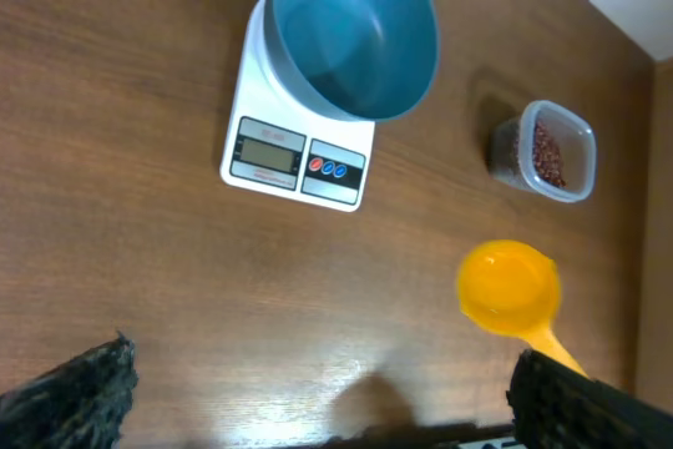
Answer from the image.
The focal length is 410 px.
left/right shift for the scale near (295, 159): left 3cm
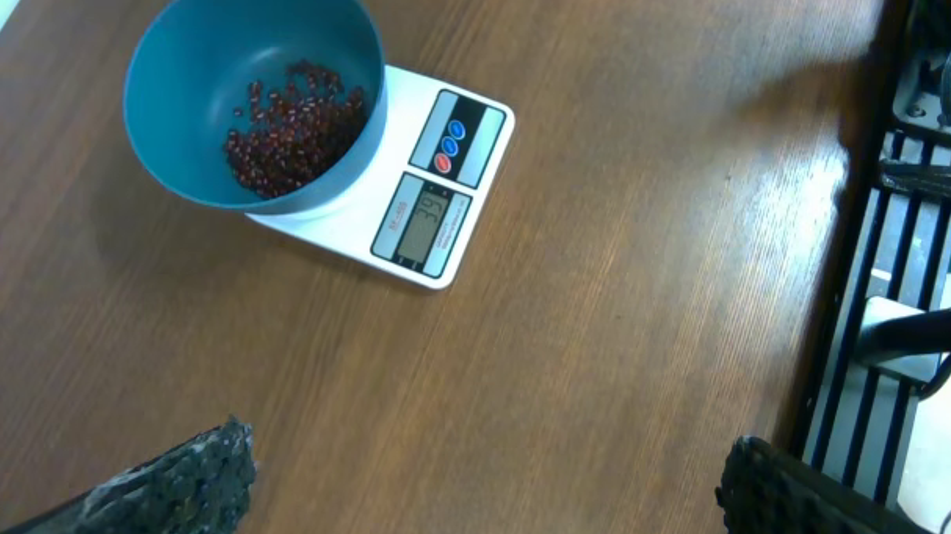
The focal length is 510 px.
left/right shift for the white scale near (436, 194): left 4cm
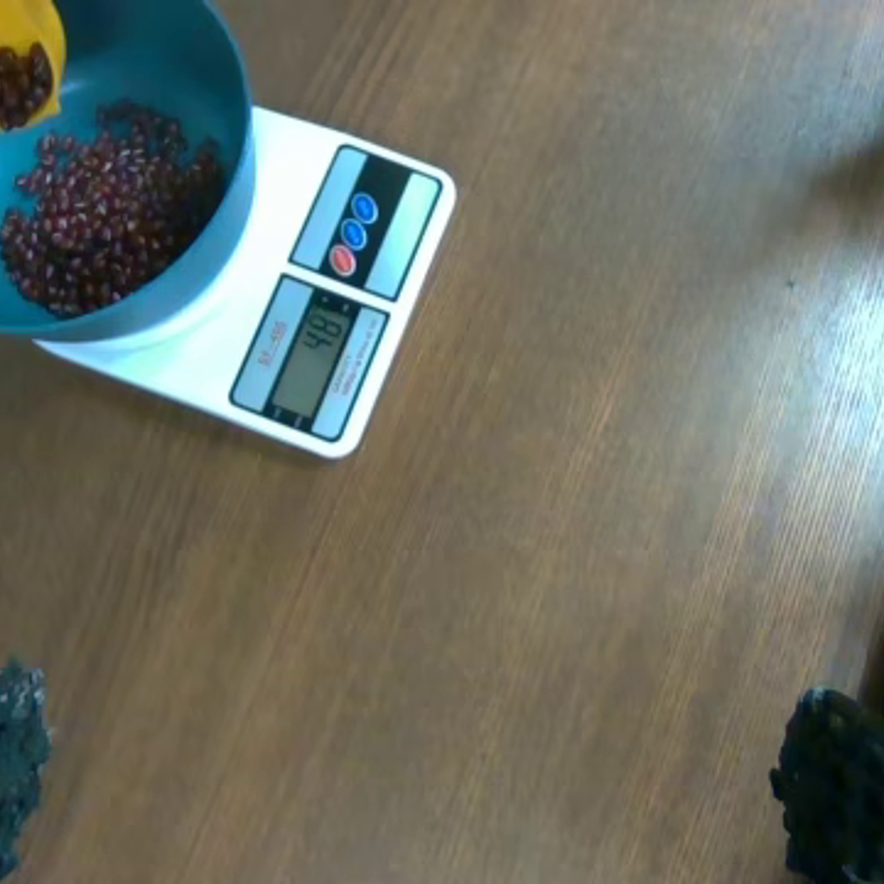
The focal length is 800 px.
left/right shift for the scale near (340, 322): left 4cm
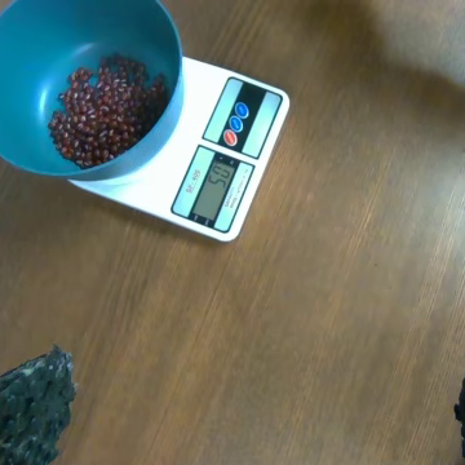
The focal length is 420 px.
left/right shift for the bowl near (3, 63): left 22cm
